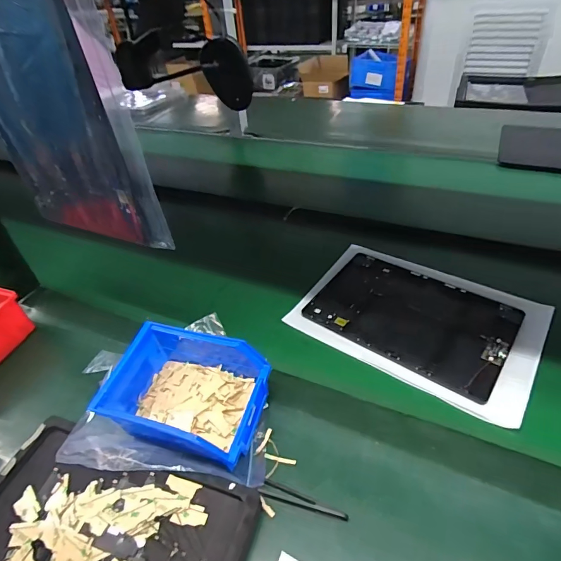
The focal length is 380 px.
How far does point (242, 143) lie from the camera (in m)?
1.149

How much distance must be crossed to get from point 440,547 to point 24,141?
1.668 feet

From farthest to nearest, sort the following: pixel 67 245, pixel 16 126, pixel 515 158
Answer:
pixel 515 158 > pixel 67 245 > pixel 16 126

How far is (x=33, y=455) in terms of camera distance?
402mm

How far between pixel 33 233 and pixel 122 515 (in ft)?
1.649

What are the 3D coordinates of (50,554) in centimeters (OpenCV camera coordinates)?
(-19.4, 23.2, 32.5)

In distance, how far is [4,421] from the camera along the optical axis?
466 mm

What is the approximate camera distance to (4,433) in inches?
17.76

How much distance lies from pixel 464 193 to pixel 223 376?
79.0 cm

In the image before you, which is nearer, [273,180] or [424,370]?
[424,370]

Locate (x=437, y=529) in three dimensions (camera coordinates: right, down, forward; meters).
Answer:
(0.129, 0.204, 0.315)

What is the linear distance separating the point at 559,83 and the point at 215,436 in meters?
1.495

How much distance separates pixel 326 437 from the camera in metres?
0.388

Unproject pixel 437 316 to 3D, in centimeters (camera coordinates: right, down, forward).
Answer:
(20.3, 4.7, 49.6)

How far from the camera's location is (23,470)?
390 millimetres

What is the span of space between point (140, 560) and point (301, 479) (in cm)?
14.7

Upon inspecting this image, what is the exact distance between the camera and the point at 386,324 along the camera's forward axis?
1.623ft

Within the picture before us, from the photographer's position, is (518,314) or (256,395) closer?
(256,395)

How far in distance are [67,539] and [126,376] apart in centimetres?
14.2

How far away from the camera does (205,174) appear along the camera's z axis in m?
1.094

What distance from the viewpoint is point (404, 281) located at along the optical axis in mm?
551

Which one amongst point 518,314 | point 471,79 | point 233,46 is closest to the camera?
point 518,314

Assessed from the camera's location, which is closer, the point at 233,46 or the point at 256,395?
the point at 256,395
